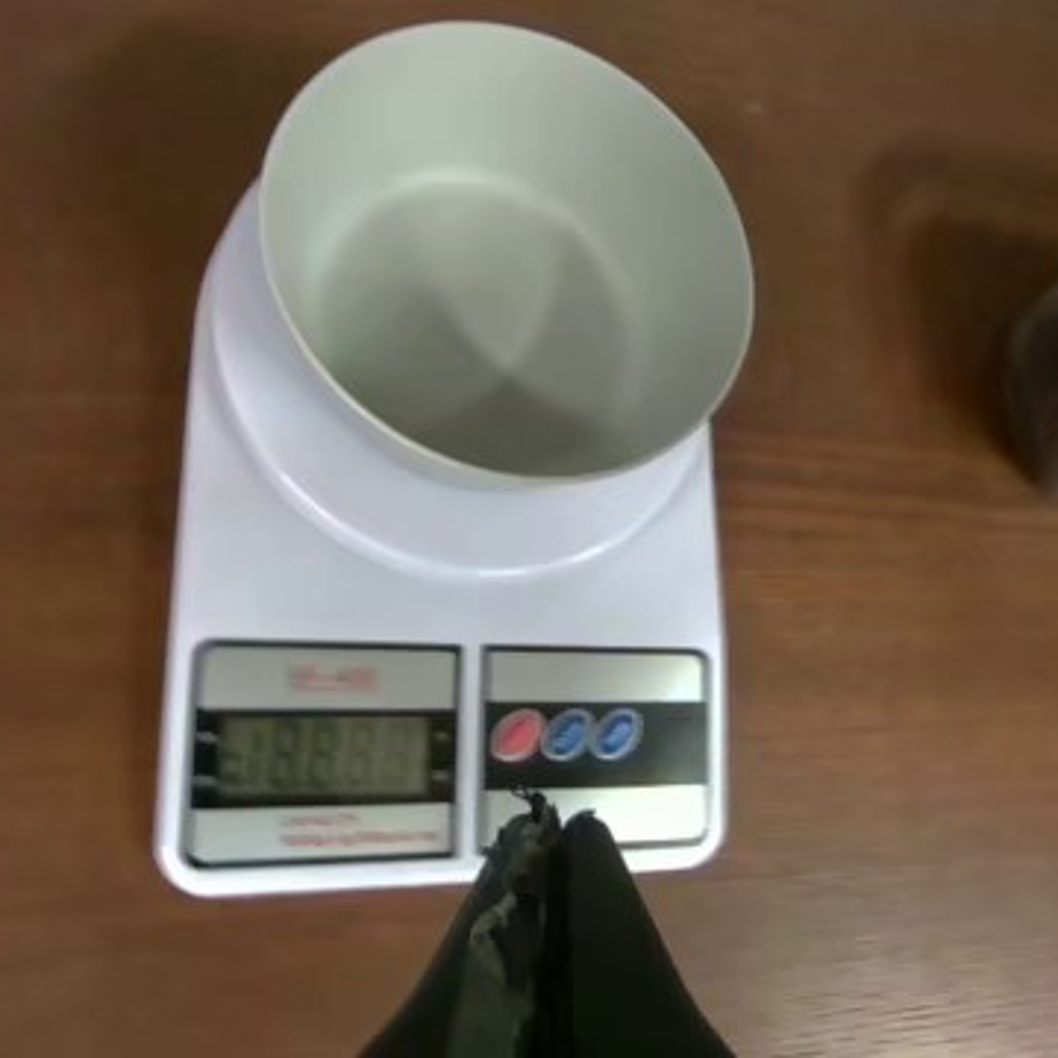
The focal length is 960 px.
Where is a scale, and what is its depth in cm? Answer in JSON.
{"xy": [445, 642], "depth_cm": 25.9}
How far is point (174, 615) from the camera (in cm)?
23.8
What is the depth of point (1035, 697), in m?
0.346
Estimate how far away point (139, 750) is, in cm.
24.7
